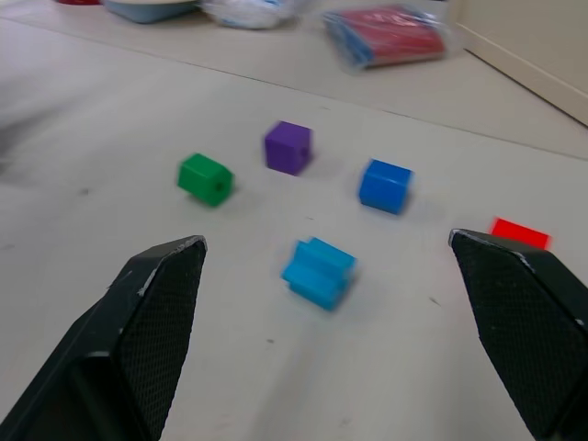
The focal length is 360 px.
Direction check: does moving the red block seen at (513, 230) to the green block seen at (205, 178) mean going left or right in the image?

Left

Is the green block seen at (205, 178) less broad than 0.056 m?

Yes

In the photo, does the bright blue plastic block seen at (319, 270) lie right or left of the red block seen at (513, 230)?

Left

